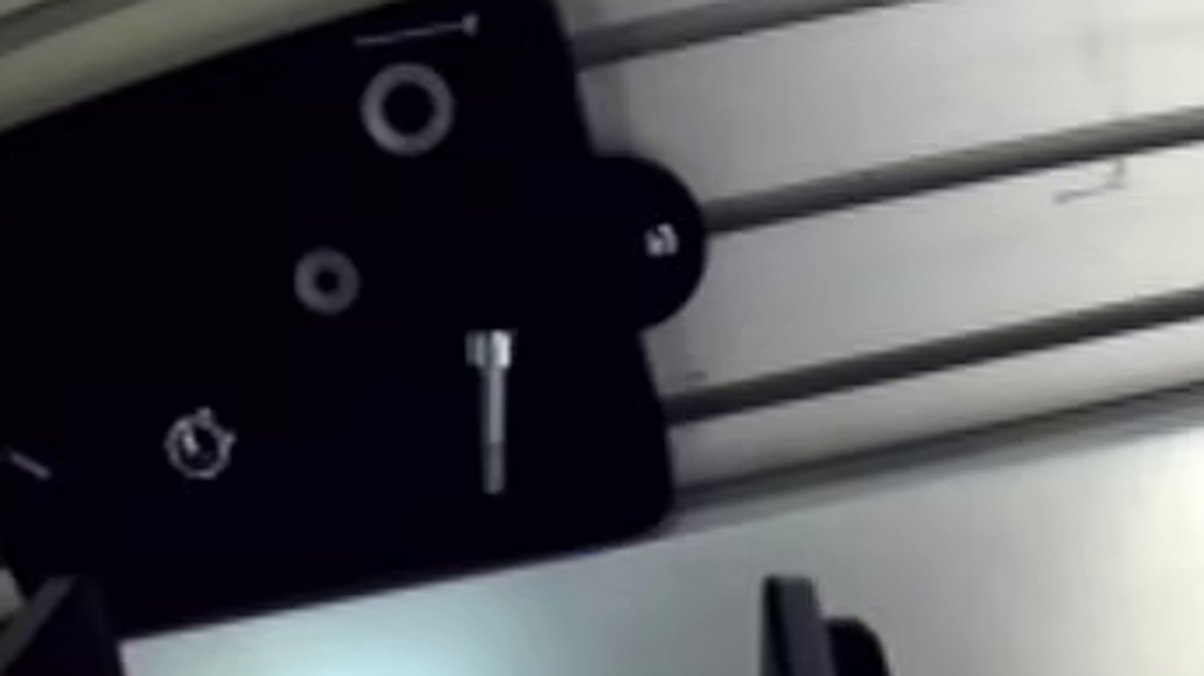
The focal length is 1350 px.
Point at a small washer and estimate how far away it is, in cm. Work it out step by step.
Location: (411, 141)
Edge pixels: (407, 64), (407, 155)
Size in pixels = 155 − 64 = 91 px
Physical size ≈ 2.3 cm
Distance from the camera = focal length × physical size ÷ size in pixels = 1350 × 2.3 ÷ 91 = 34.1 cm
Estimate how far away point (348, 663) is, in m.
0.389
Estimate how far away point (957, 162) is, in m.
0.338
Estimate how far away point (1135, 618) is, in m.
0.378
